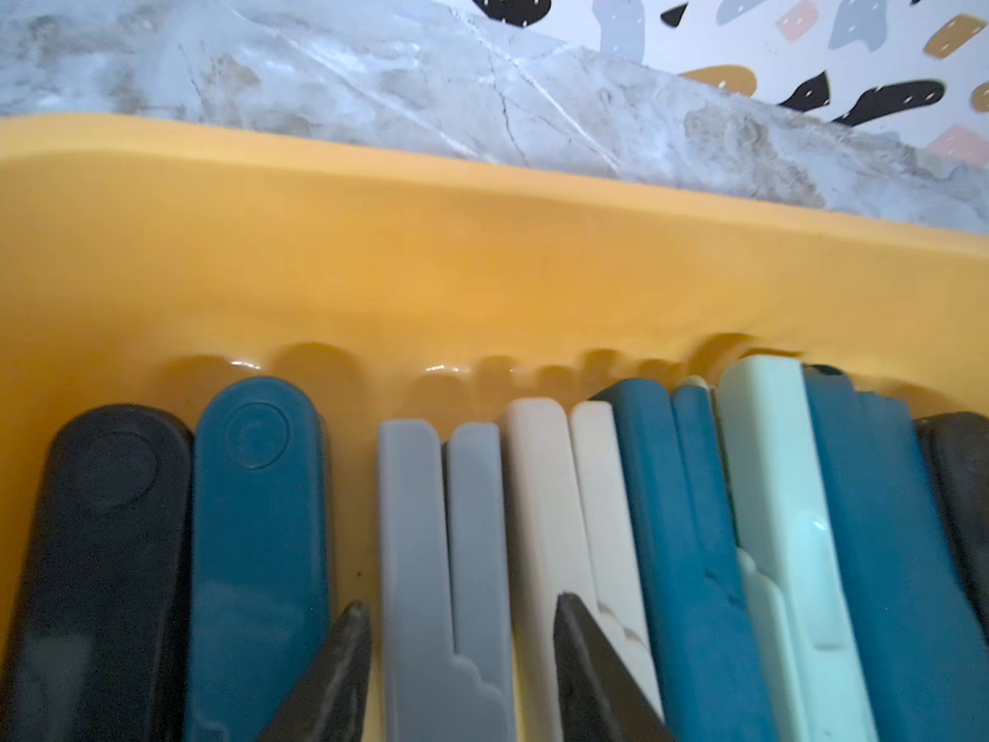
gripper line-up move for the beige pliers at (568, 488): 3.1 cm to the right and 1.4 cm up
gripper line-up move for the grey pliers at (414, 532): 1.0 cm to the left and 1.4 cm up
gripper line-up move for the yellow storage box at (318, 256): 3.1 cm to the left and 7.0 cm up
